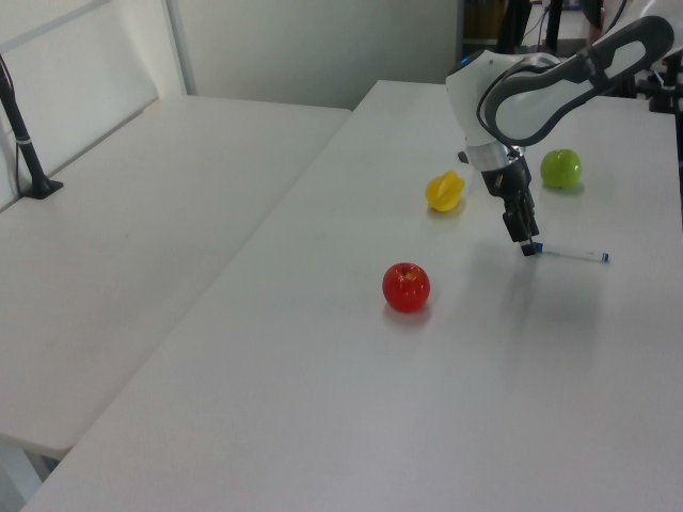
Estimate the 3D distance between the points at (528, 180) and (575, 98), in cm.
22.1
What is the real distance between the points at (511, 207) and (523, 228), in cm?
4.1
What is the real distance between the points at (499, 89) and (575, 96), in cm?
10.3
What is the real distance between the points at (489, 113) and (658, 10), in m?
0.25
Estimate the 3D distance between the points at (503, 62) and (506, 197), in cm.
22.3
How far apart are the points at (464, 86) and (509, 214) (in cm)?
22.3
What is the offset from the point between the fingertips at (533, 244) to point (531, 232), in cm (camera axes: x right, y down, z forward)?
0.5, -2.4, 2.2
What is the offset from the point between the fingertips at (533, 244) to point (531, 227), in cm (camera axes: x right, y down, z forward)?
0.3, -3.1, 1.8
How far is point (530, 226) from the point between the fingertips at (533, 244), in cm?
3.7
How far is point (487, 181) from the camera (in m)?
1.10
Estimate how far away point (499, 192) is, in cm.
109.0
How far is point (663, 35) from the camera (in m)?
0.82
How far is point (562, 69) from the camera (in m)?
0.87
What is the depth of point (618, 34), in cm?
83.6
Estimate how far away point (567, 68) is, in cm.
86.9
